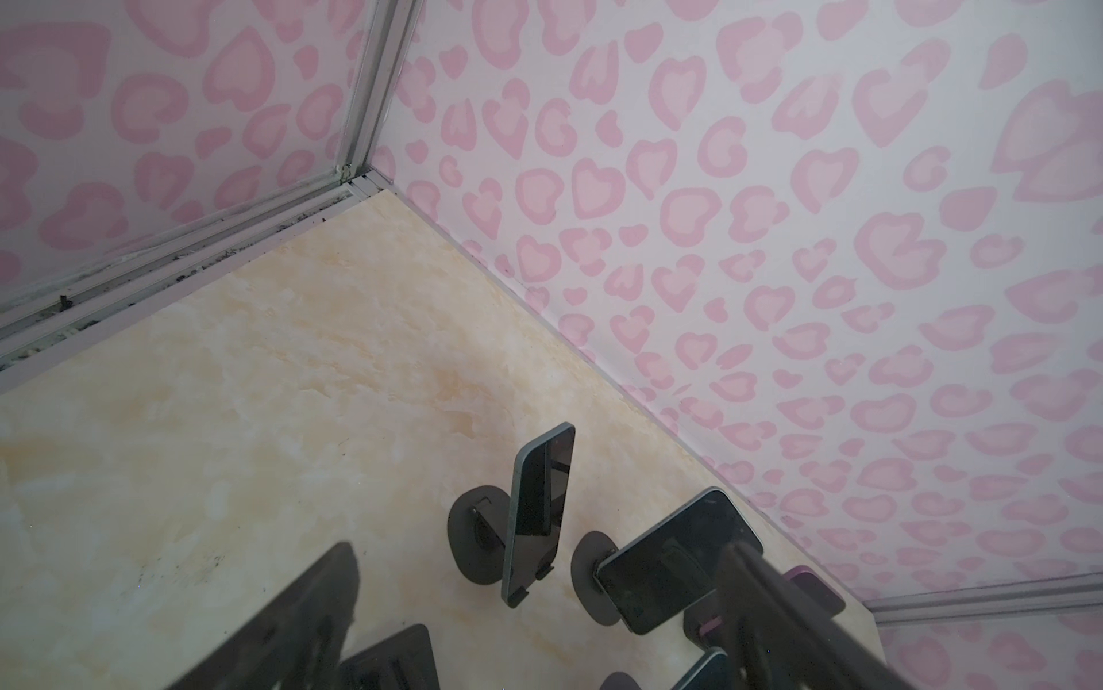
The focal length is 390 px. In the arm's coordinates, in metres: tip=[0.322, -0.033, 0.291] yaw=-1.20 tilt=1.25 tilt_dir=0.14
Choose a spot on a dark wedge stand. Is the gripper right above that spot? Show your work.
Dark wedge stand: at (480, 509)
Spot straight below the gripper: (301, 656)
Error right in the image: about 0.117 m
Error up in the image: about 0.110 m
Image right, in the arm's axes = (cos(yaw), sin(yaw)) = (cos(-1.20), sin(-1.20)) = (0.362, -0.932)
Image up, in the arm's axes = (-sin(yaw), cos(yaw)) = (0.932, 0.362)
Move = error right * image right + error up * image up = 0.117 * (0.362, -0.932) + 0.110 * (0.932, 0.362) = (0.145, -0.069) m
New position = tip + move = (0.322, -0.033) + (0.145, -0.069) = (0.467, -0.102) m
Length of the move = sqrt(0.145^2 + (-0.069)^2) = 0.161 m
Lined up (within 0.02 m)? 0.161 >= 0.02, so no
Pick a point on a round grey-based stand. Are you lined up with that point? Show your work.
Round grey-based stand: at (595, 547)
Spot straight below the gripper: (301, 656)
Error right in the image: about 0.275 m
Error up in the image: about 0.102 m
Image right, in the arm's axes = (cos(yaw), sin(yaw)) = (cos(-1.20), sin(-1.20)) = (0.362, -0.932)
Image up, in the arm's axes = (-sin(yaw), cos(yaw)) = (0.932, 0.362)
Move = error right * image right + error up * image up = 0.275 * (0.362, -0.932) + 0.102 * (0.932, 0.362) = (0.195, -0.219) m
New position = tip + move = (0.322, -0.033) + (0.195, -0.219) = (0.517, -0.252) m
Length of the move = sqrt(0.195^2 + (-0.219)^2) = 0.293 m
Lined up (within 0.02 m)? 0.293 >= 0.02, so no
